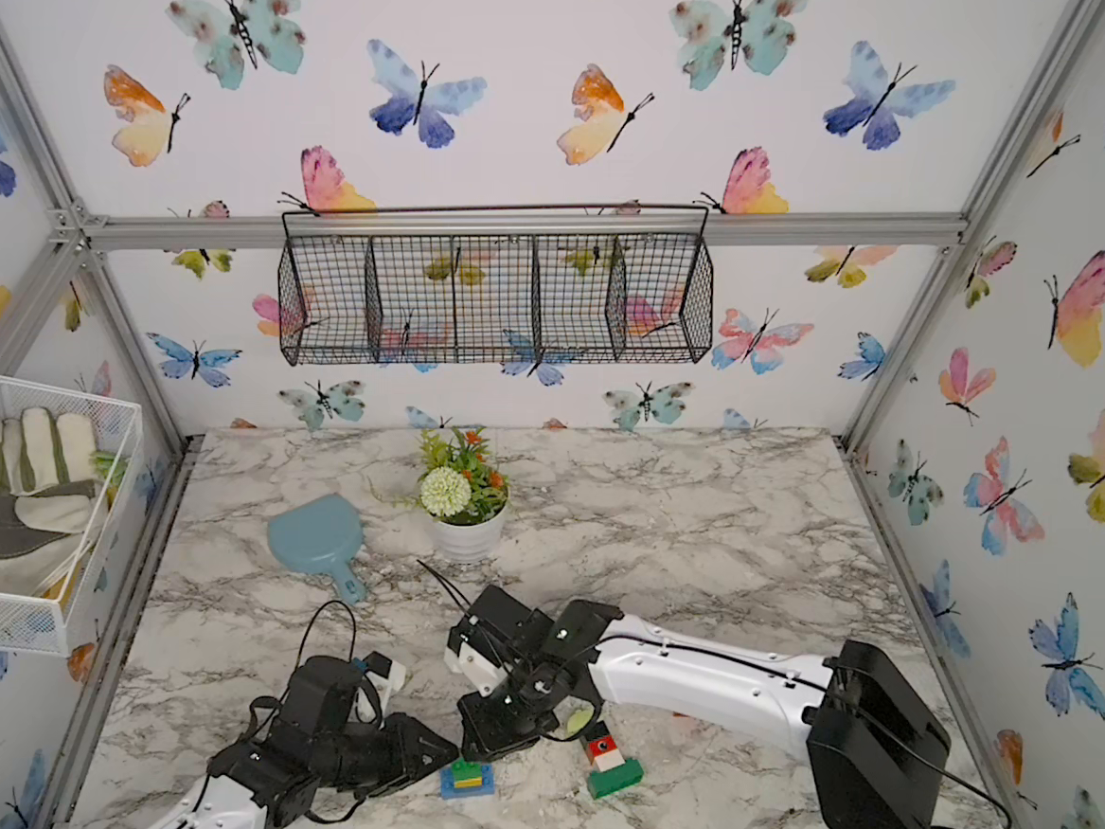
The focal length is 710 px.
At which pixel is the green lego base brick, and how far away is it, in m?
(608, 782), 0.852 m
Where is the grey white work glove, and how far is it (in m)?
(41, 502), 0.767 m
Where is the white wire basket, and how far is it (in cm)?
(41, 502), 76.7 cm
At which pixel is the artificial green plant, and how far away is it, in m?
(458, 485), 0.933 m
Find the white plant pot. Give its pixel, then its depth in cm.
(455, 539), 103.2 cm
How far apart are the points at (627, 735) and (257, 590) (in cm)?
56.1
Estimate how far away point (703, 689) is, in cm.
53.4
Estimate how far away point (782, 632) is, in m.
1.008
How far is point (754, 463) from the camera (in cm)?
120.9
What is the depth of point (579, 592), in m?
1.041
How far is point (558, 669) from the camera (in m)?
0.601
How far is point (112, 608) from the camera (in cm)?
108.5
